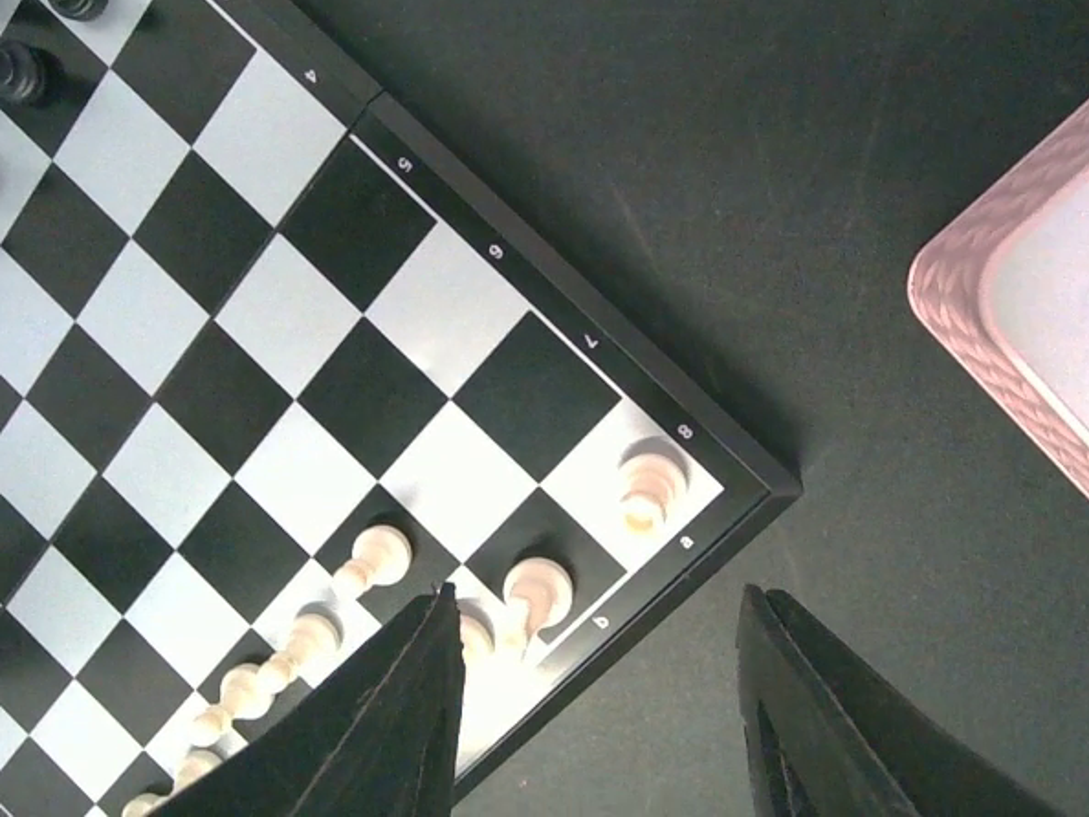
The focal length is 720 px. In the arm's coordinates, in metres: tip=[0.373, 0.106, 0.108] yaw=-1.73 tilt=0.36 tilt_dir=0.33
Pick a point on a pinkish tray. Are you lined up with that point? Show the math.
Pinkish tray: pixel (1045, 286)
Spot straight below the gripper: (647, 500)
Error right in the picture ≈ 0.070 m
Error up in the picture ≈ 0.045 m
Picture right, in the arm's axes = (cos(yaw), sin(yaw)) = (cos(-1.73), sin(-1.73)) = (-0.159, -0.987)
Picture up, in the arm's axes = (-sin(yaw), cos(yaw)) = (0.987, -0.159)
Move = error right × picture right + error up × picture up = 0.070 × (-0.159, -0.987) + 0.045 × (0.987, -0.159) = (0.033, -0.076) m
Target = tip + move = (0.373, 0.106) + (0.033, -0.076) = (0.406, 0.030) m
Distance to move = √(0.033² + (-0.076)²) = 0.083 m
Lined up (within 0.02 m)? 0.083 ≥ 0.02, so no
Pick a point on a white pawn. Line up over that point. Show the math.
White pawn: pixel (380, 555)
Spot straight below the gripper: (647, 500)
Error right in the picture ≈ -0.072 m
Error up in the picture ≈ -0.025 m
Picture right, in the arm's axes = (cos(yaw), sin(yaw)) = (cos(-1.73), sin(-1.73)) = (-0.159, -0.987)
Picture up, in the arm's axes = (-sin(yaw), cos(yaw)) = (0.987, -0.159)
Move = error right × picture right + error up × picture up = -0.072 × (-0.159, -0.987) + (-0.025) × (0.987, -0.159) = (-0.013, 0.075) m
Target = tip + move = (0.373, 0.106) + (-0.013, 0.075) = (0.360, 0.181) m
Distance to move = √((-0.013)² + 0.075²) = 0.076 m
Lined up already (within 0.02 m)? 0.076 ≥ 0.02, so no
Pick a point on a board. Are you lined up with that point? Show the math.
Board: pixel (286, 336)
Spot straight below the gripper: (647, 500)
Error right in the picture ≈ -0.099 m
Error up in the picture ≈ 0.032 m
Picture right, in the arm's axes = (cos(yaw), sin(yaw)) = (cos(-1.73), sin(-1.73)) = (-0.159, -0.987)
Picture up, in the arm's axes = (-sin(yaw), cos(yaw)) = (0.987, -0.159)
Move = error right × picture right + error up × picture up = -0.099 × (-0.159, -0.987) + 0.032 × (0.987, -0.159) = (0.047, 0.093) m
Target = tip + move = (0.373, 0.106) + (0.047, 0.093) = (0.420, 0.199) m
Distance to move = √(0.047² + 0.093²) = 0.104 m
Lined up (within 0.02 m)? 0.104 ≥ 0.02, so no
